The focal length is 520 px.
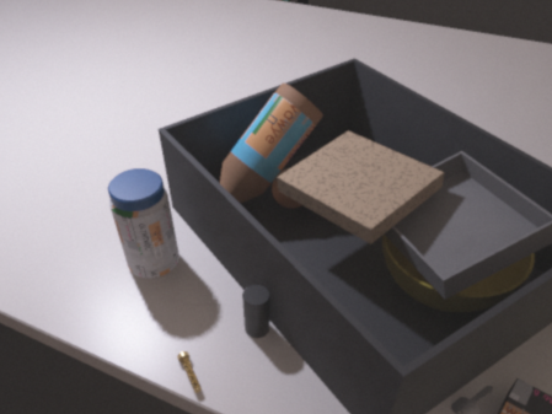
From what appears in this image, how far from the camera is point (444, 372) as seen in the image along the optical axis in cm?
42.4

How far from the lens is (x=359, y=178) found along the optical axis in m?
0.558

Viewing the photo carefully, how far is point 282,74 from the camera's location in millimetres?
973

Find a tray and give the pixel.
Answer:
(471, 227)

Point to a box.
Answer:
(360, 184)

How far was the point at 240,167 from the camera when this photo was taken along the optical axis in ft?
2.027

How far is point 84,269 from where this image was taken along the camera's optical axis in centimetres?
60.6

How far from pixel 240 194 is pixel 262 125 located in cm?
8.4

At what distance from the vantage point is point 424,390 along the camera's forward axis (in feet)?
1.379

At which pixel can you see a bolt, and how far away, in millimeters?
(189, 370), 492 millimeters

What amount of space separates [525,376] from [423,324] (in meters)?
0.105

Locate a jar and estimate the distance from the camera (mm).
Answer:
[144,221], 534 mm

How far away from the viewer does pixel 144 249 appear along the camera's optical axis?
1.833 ft

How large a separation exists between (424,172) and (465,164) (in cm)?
5.3

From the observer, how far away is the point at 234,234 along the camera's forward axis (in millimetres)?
540

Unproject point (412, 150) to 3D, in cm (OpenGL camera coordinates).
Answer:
(17.9, 7.3, -70.8)

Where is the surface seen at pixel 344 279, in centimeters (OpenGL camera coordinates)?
(7.8, -8.3, -59.3)
